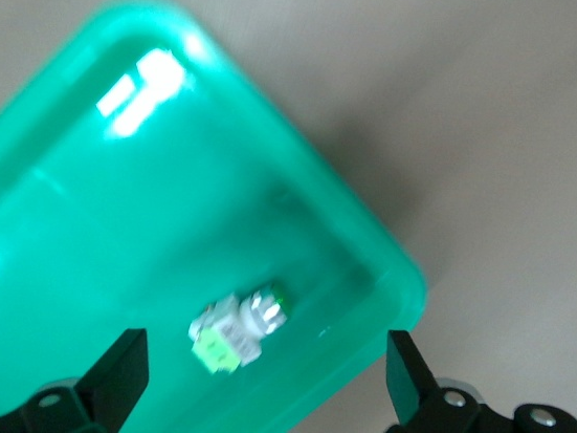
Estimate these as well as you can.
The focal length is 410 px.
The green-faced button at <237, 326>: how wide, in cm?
Roughly 4.5 cm.
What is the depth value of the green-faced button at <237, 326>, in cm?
Roughly 26.2 cm.
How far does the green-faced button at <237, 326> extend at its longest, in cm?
Roughly 6.5 cm.
